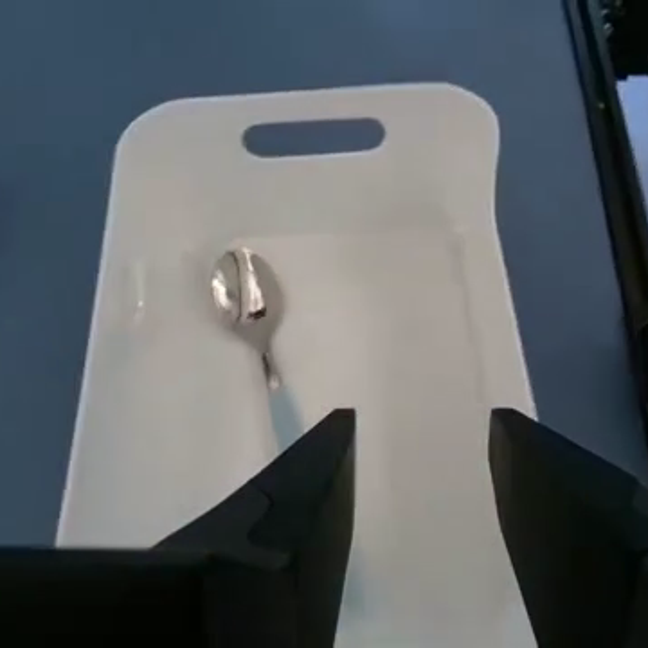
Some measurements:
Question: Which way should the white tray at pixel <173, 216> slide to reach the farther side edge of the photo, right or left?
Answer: right

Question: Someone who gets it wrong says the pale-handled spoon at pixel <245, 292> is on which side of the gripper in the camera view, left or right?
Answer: right

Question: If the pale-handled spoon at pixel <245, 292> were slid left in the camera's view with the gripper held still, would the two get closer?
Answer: no

